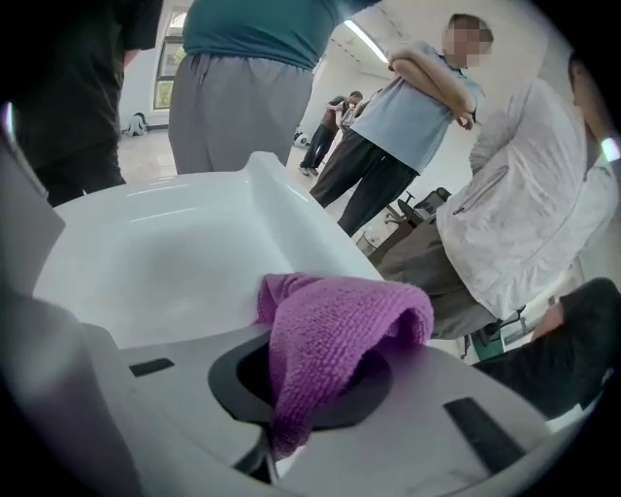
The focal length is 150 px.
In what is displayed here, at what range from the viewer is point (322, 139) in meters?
1.797

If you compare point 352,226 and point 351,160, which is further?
point 352,226

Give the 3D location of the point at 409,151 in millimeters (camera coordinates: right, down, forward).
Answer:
(437, -407, 478)

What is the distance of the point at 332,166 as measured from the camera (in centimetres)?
66.8

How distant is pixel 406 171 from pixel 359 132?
27.1cm

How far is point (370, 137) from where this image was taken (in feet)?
1.712

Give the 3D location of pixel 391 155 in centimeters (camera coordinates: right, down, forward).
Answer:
(36.7, -40.0, 52.2)

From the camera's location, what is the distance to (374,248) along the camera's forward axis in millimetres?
1276

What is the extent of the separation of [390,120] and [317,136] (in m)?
1.734

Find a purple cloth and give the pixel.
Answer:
[334, 334]

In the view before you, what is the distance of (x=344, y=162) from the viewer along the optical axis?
62.5 cm

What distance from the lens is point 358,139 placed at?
1.809 ft

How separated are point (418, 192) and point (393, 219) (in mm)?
802

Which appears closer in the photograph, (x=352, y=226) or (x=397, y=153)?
(x=397, y=153)

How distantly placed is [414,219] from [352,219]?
0.398 meters

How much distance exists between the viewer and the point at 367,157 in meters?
0.572

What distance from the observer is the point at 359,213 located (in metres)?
0.733
